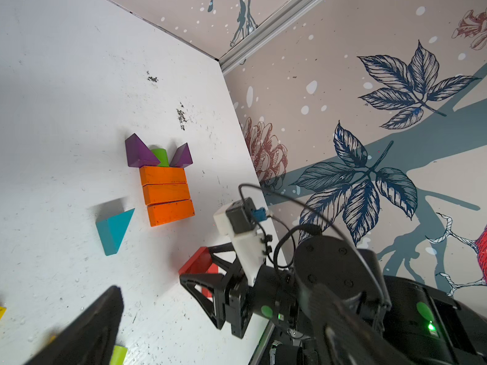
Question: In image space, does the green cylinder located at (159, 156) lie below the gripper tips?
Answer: No

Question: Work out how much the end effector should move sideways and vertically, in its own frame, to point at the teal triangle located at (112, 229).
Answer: 12.3 cm left; 7.6 cm down

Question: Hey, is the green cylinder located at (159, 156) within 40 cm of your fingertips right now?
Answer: Yes

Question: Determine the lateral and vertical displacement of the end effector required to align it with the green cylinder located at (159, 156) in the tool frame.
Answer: 9.7 cm left; 4.6 cm down

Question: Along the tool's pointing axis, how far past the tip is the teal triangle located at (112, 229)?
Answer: 13.2 cm

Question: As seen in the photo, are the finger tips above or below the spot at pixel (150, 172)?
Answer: Below

